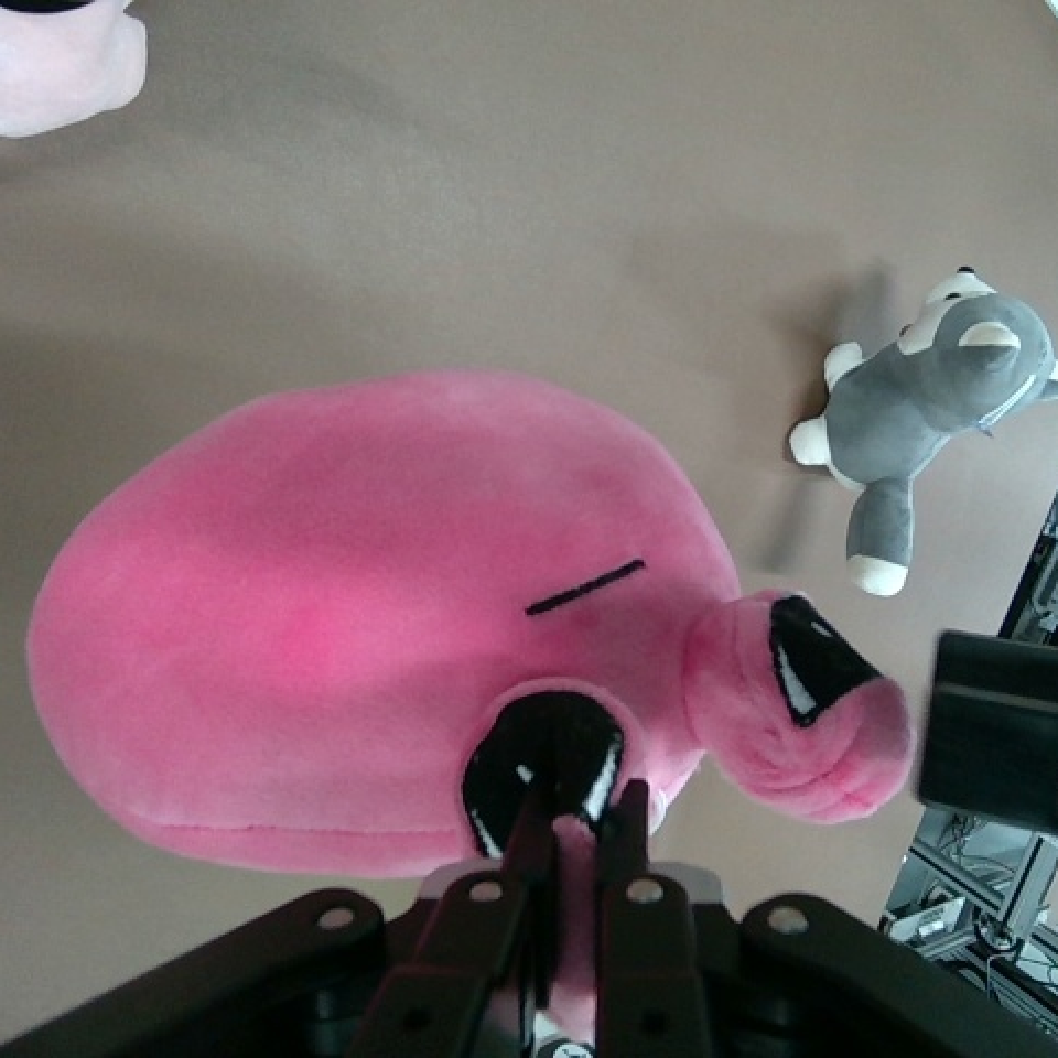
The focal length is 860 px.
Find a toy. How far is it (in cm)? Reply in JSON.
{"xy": [366, 640], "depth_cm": 17.8}
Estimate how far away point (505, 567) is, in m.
0.185
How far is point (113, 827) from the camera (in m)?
0.471
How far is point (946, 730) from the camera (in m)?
0.189
